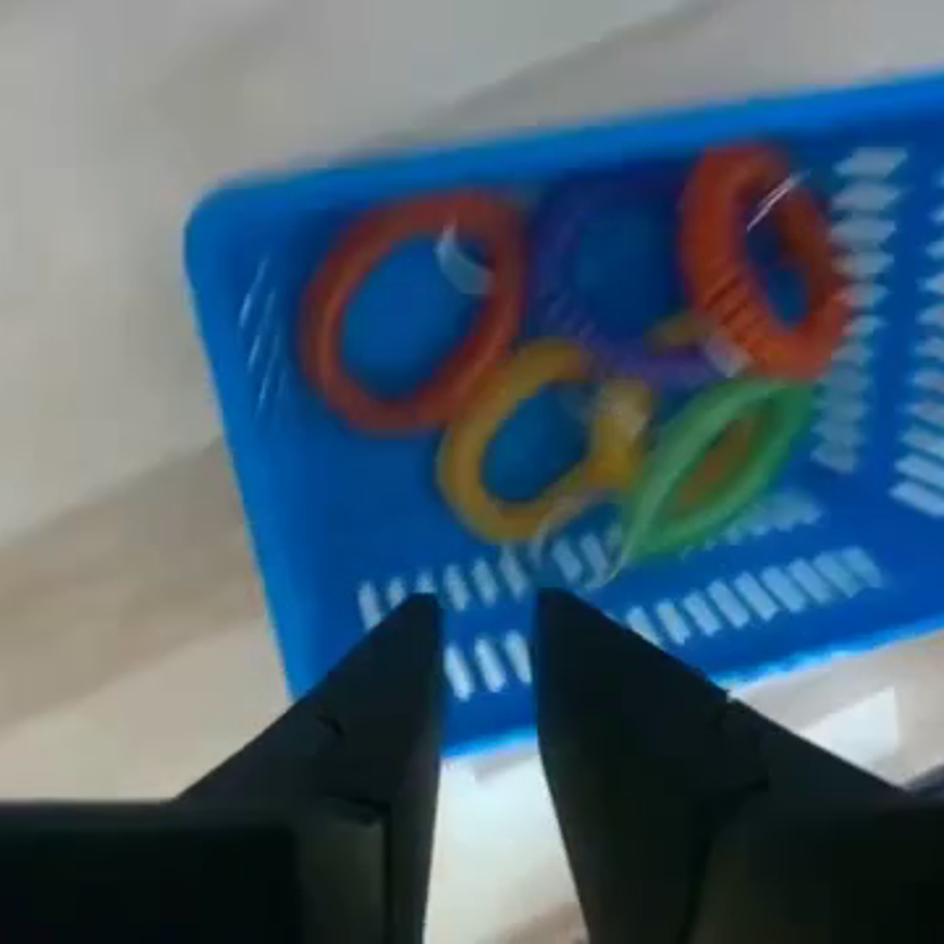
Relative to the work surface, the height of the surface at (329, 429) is 0.00 metres.
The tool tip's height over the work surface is 0.10 metres.
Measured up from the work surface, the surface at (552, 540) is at 0.02 metres.
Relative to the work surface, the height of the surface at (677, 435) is 0.03 metres.
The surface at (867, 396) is 0.03 metres above the work surface.
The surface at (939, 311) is 0.05 metres above the work surface.
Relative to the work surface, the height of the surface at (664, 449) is 0.03 metres.
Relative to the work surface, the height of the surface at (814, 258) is 0.03 metres.
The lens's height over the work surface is 0.18 metres.
